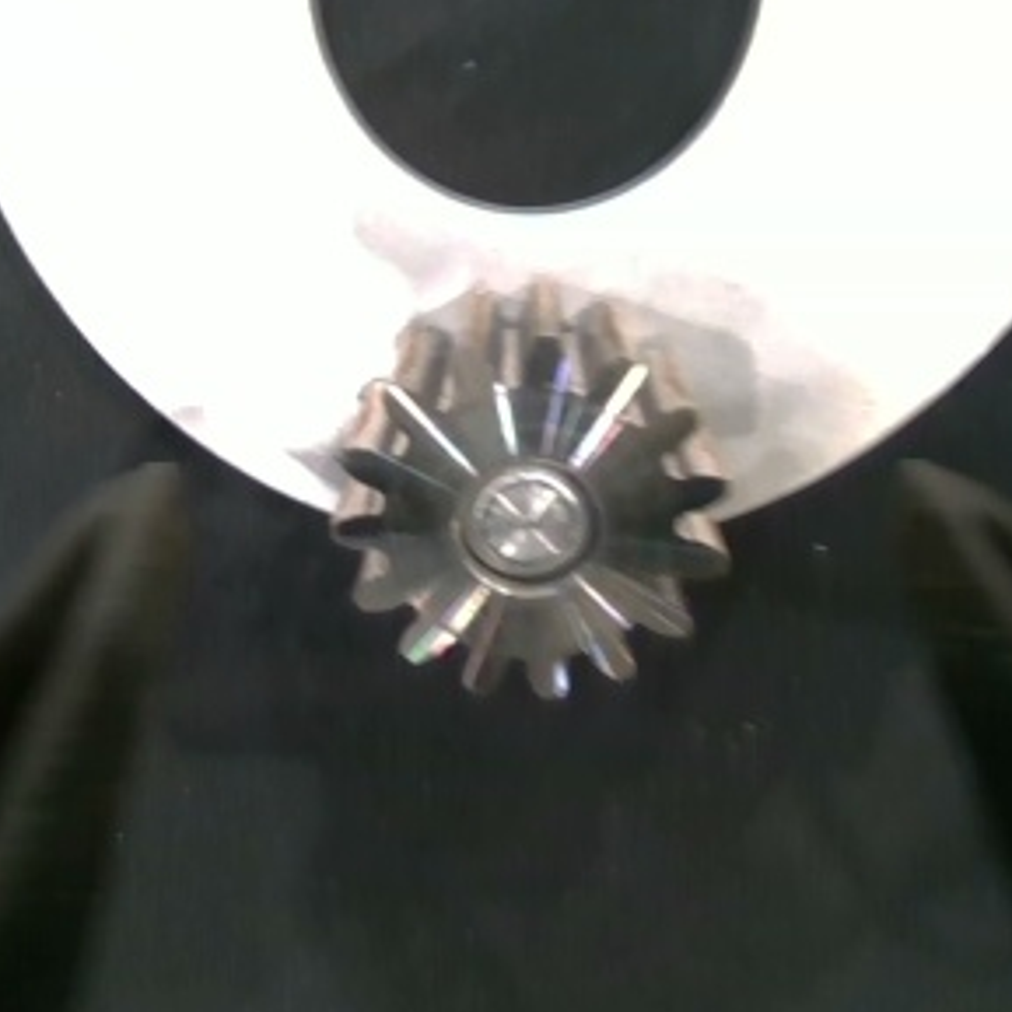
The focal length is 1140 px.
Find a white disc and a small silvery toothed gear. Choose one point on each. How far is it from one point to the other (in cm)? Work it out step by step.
White disc: pixel (838, 246), depth ≈ 13.2 cm
Small silvery toothed gear: pixel (527, 456), depth ≈ 11.3 cm
Offset in the image plane ≈ 4.6 cm
Depth offset = 13.2 − 11.3 = 1.9 cm
Distance = √(offset in the image plane² + depth offset²) = √(4.6² + 1.9²) = 5.0 cm
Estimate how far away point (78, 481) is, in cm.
15.9
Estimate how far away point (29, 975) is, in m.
0.08
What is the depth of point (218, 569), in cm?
16.3
